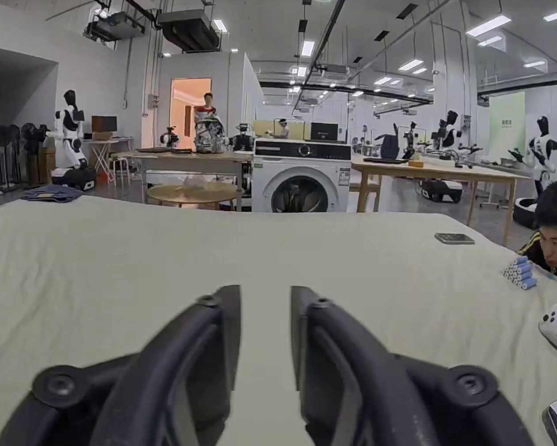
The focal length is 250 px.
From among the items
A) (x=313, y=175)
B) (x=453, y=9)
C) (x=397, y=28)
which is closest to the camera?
(x=313, y=175)

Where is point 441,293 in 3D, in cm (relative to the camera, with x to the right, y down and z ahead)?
(36.1, 17.0, 48.0)

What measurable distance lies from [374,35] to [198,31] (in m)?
6.116

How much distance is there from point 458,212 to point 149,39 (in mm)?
7531

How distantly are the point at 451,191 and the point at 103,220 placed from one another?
4548mm

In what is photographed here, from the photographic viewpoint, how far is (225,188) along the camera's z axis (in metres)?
2.012

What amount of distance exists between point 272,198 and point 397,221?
79.1 centimetres

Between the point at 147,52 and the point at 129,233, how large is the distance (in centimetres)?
632.8

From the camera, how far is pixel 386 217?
1.006 m

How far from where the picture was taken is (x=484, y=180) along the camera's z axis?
147.2 cm

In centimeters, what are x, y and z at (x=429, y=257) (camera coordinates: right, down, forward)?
(43.2, 11.5, 64.4)

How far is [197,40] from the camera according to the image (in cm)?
457.5

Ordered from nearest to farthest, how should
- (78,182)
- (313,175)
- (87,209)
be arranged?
(87,209) → (313,175) → (78,182)

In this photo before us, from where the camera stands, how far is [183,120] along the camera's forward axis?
6.078m

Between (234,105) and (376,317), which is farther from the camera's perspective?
(234,105)

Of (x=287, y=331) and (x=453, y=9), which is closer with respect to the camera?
(x=287, y=331)

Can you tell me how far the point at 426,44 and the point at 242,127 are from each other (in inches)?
269.98

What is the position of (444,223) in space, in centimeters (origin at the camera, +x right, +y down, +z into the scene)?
(71.2, 2.7, 93.4)

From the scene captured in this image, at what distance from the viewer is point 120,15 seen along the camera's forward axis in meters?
3.300

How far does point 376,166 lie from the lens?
1.463 meters

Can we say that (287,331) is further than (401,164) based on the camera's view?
No

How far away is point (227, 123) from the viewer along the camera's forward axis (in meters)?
5.976

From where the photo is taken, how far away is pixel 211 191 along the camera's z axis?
1.901 metres
